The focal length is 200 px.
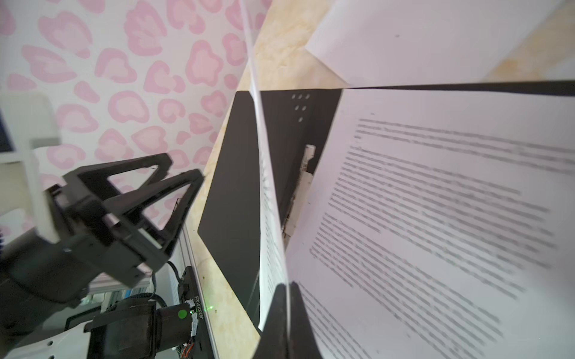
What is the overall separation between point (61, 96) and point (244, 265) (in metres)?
0.454

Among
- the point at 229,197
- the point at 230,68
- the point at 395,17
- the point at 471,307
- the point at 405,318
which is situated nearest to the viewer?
the point at 471,307

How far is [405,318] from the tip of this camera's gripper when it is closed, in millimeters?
119

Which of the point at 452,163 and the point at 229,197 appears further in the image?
the point at 229,197

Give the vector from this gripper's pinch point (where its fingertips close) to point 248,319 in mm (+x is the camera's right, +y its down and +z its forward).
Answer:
(-51, 134, 190)

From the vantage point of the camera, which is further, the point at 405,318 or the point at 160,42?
the point at 160,42

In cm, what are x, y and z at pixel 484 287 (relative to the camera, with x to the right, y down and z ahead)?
(12.5, 6.3, 12.6)

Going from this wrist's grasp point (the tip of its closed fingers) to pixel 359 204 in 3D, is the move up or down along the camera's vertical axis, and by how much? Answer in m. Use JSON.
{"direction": "up", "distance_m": 0.029}

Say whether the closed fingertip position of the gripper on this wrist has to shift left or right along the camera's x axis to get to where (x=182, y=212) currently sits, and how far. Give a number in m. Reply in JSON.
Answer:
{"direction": "left", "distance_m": 0.096}

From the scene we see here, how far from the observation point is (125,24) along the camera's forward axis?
0.374m

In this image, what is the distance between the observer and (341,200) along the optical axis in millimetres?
208

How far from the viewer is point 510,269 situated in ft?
0.393

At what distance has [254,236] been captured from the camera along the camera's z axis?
11.90 inches

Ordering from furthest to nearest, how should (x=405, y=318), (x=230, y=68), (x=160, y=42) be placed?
1. (x=230, y=68)
2. (x=160, y=42)
3. (x=405, y=318)

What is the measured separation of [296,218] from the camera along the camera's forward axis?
0.809 ft

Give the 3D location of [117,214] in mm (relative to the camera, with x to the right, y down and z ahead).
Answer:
(-117, 22, 140)

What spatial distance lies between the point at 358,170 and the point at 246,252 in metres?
0.205

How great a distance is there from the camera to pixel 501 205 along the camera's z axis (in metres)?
0.127

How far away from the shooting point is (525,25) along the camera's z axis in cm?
13.5

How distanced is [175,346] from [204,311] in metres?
0.065

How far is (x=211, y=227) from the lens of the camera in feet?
1.337

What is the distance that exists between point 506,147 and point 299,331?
0.545ft

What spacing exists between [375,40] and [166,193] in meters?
0.250

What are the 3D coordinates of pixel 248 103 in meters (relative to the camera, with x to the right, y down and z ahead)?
(-0.072, -0.136, 0.385)

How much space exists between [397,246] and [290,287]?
0.387ft

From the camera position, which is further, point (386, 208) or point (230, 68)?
point (230, 68)

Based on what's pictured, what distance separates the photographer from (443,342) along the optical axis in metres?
0.136
